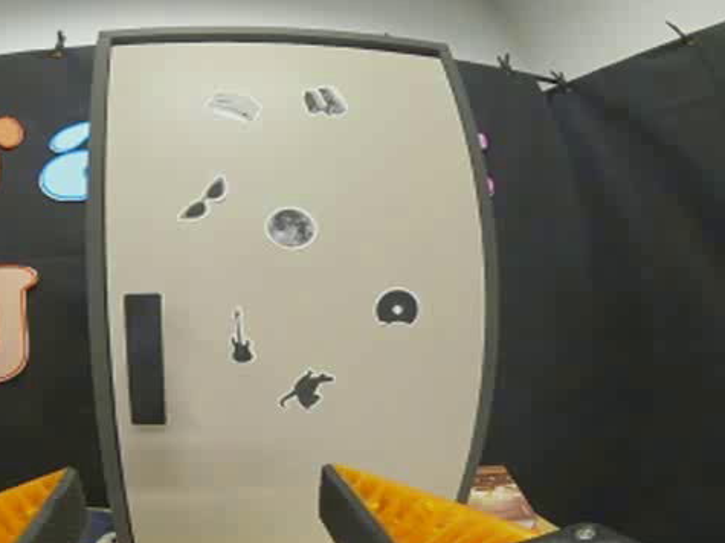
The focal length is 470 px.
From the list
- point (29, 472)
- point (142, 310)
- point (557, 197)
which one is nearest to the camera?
point (142, 310)

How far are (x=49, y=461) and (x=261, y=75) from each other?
100.8cm

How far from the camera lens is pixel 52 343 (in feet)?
2.664

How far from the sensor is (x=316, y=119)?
1.486 ft

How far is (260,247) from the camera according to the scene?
426 mm

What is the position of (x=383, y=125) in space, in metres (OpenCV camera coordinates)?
(0.035, -0.176, 0.476)

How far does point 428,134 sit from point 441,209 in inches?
3.77

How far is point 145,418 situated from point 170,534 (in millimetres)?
168

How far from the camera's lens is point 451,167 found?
1.634 feet

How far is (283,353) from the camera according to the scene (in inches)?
16.87

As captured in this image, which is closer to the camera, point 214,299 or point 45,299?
point 214,299

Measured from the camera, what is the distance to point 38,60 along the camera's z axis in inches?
31.38

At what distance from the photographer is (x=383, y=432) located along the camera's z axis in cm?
46.1

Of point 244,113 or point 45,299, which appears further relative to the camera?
point 45,299

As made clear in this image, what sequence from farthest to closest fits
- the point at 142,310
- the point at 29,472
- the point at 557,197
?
the point at 557,197 → the point at 29,472 → the point at 142,310

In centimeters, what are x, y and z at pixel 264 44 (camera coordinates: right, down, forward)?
(-8.0, -28.6, 44.5)

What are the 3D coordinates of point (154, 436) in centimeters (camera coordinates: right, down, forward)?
(-19.2, 18.3, 38.8)

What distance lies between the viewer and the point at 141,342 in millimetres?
381

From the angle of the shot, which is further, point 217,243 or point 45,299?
point 45,299

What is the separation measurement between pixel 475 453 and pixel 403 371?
16.1cm

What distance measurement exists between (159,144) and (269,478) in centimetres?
39.9

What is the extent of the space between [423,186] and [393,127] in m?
0.078

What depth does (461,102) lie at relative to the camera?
51.1 cm
